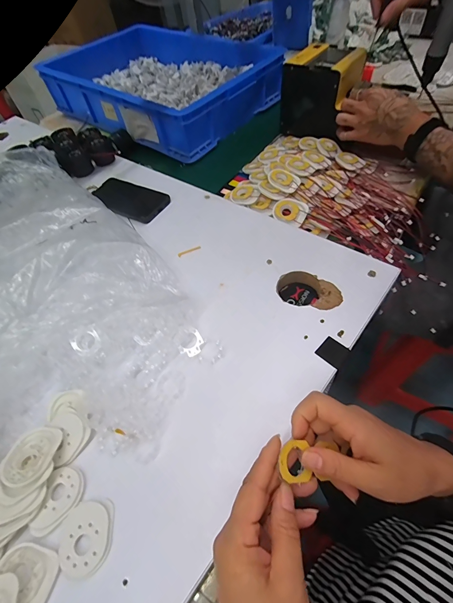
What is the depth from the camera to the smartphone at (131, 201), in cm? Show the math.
Opposite edges: (94, 190), (162, 211)
Physical size across the line of sight ≈ 13.8 cm
Size in pixels = sqrt((162 - 94)^2 + (211 - 190)^2) = 71 px
Focal length ≈ 300 px
Depth = focal length * physical size / size in pixels = 300 * 13.8 / 71 = 58.3 cm
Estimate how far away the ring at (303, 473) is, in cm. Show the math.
Opposite edges: (295, 439), (295, 484)
Physical size across the line of sight ≈ 3.7 cm
Size in pixels = 484 - 439 = 45 px
Depth = focal length * physical size / size in pixels = 300 * 3.7 / 45 = 24.7 cm
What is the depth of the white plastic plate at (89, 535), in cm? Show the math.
Opposite edges: (92, 500), (79, 579)
Physical size across the line of sight ≈ 7.4 cm
Size in pixels = sqrt((92 - 79)^2 + (579 - 500)^2) = 80 px
Depth = focal length * physical size / size in pixels = 300 * 7.4 / 80 = 27.8 cm
